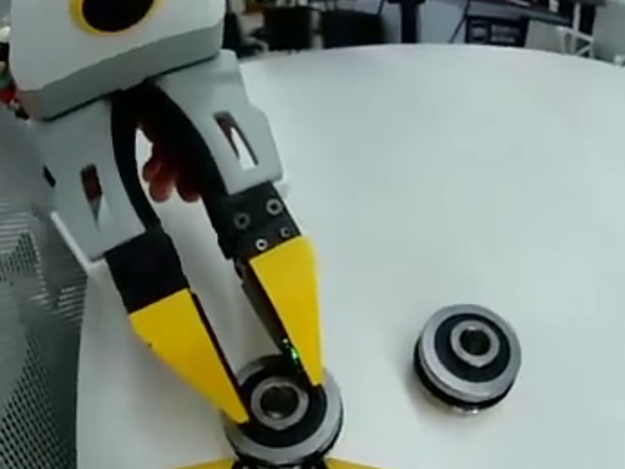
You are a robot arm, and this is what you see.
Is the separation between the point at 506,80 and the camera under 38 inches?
yep

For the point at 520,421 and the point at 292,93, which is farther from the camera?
the point at 292,93

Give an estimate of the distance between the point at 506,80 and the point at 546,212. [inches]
12.0 inches

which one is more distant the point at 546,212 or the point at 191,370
the point at 546,212

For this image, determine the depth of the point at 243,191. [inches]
4.9 inches

